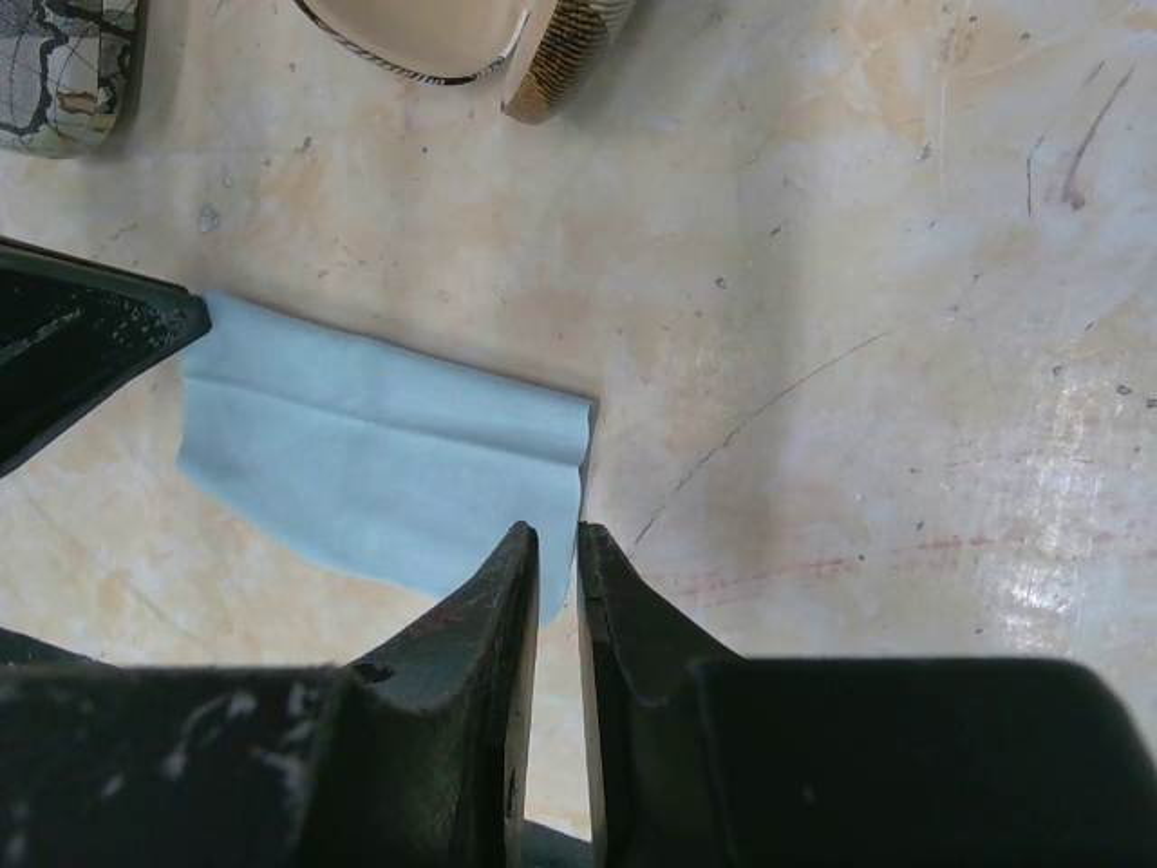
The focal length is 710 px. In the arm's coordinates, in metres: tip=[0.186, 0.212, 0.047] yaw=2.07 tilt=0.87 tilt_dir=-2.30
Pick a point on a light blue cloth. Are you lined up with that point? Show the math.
Light blue cloth: at (387, 460)
Spot straight below the gripper: (617, 509)
Gap right in the picture ≈ -0.069 m
Gap up in the picture ≈ 0.011 m
Picture right, in the arm's axes = (cos(yaw), sin(yaw)) = (cos(2.07), sin(2.07)) = (-0.479, 0.878)
Picture up, in the arm's axes = (-sin(yaw), cos(yaw)) = (-0.878, -0.479)
Move = gap right × picture right + gap up × picture up = -0.069 × (-0.479, 0.878) + 0.011 × (-0.878, -0.479) = (0.023, -0.066) m
Goal = tip + move = (0.186, 0.212) + (0.023, -0.066) = (0.209, 0.146) m
Length of the move = √(0.023² + (-0.066)²) = 0.070 m
Lined up (within 0.02 m)? 0.070 ≥ 0.02, so no
